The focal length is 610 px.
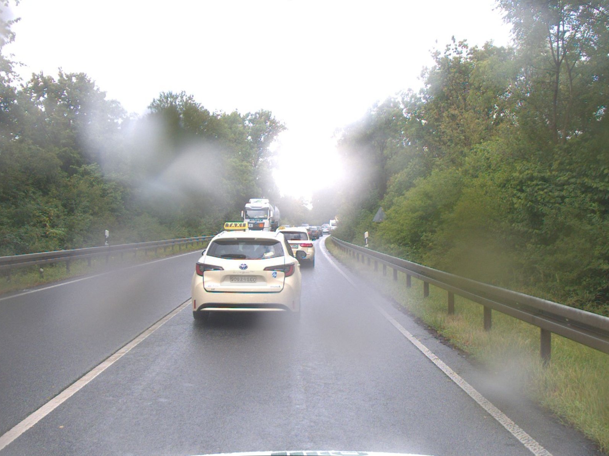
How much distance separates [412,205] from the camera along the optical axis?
84.3 feet

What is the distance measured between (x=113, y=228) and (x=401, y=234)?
13159 mm

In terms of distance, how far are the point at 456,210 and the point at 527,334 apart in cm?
1213

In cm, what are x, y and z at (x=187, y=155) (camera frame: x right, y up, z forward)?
(-1031, 609, 5385)

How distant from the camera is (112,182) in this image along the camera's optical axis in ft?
118

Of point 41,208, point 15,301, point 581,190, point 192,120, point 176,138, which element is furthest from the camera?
point 192,120

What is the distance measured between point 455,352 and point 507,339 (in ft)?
2.24

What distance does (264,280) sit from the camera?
9.02m

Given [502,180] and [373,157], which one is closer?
[502,180]

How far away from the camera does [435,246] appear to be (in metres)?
22.0

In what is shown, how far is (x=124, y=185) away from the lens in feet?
118

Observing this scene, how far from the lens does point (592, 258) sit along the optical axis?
12.2m

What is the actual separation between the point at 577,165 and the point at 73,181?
999 inches

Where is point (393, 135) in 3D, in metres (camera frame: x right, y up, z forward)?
(7.12, 7.06, 49.22)

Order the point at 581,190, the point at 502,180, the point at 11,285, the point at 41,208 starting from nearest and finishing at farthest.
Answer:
the point at 581,190 → the point at 11,285 → the point at 502,180 → the point at 41,208

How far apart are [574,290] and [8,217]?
60.2 feet

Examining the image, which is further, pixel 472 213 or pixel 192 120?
pixel 192 120

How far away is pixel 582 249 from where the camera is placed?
12.3 m

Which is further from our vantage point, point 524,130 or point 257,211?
point 257,211

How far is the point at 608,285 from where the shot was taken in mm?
12848

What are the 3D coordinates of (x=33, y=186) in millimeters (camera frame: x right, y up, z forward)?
(-11484, 1678, 25739)

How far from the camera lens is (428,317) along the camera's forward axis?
9.75 m

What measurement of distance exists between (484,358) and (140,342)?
14.2ft
